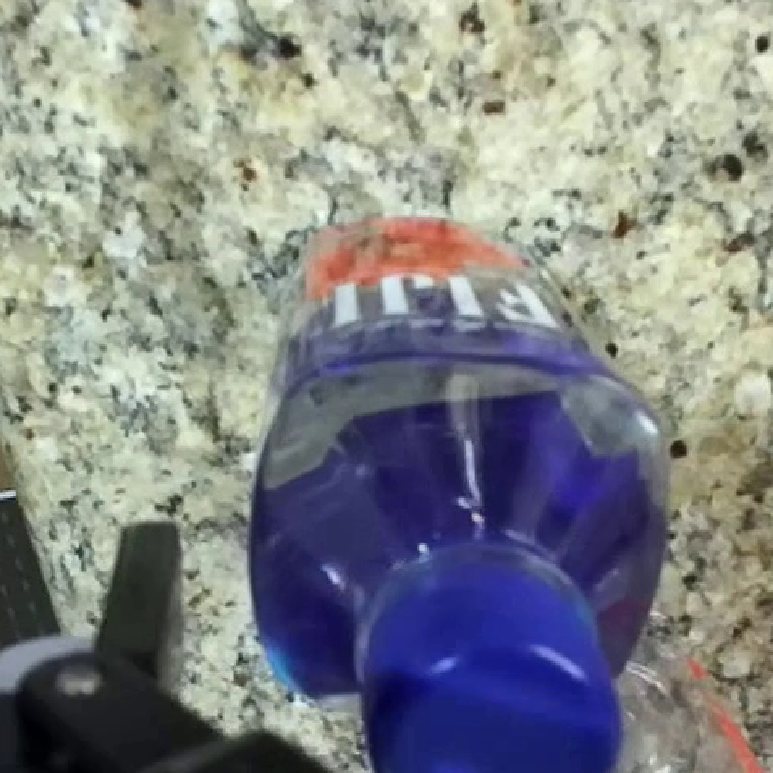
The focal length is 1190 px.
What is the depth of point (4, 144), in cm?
29.2
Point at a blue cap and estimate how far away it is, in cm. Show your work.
Position in the image: (487, 675)
Edge pixels: (363, 703), (608, 668)
Span in the image = sqrt((608 - 363)**2 + (703 - 668)**2) = 247 px
Real span ~ 2.8 cm
Depth = focal length * real span / span in the image = 1190 * 2.8 / 247 = 13.5 cm
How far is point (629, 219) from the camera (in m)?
0.29
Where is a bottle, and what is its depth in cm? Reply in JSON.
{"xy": [458, 532], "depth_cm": 15.5}
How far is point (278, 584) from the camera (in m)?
0.17
